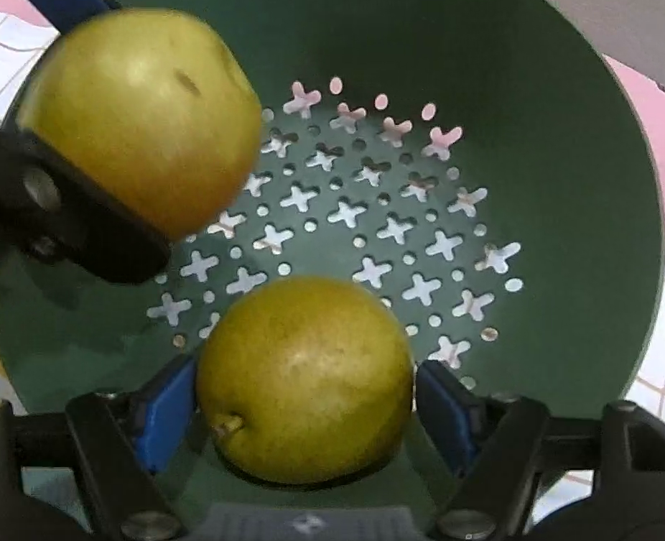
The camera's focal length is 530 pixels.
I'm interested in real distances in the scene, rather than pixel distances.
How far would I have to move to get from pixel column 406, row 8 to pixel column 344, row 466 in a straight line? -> Around 0.154 meters
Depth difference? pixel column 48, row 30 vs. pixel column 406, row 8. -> Around 0.053 meters
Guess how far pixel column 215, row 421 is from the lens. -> Around 0.130 meters
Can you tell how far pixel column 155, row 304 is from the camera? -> Around 0.184 meters
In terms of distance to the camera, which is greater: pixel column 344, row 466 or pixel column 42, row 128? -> Pixel column 344, row 466
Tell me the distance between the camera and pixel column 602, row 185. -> Around 0.147 meters
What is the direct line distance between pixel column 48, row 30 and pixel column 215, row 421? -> Around 0.224 meters
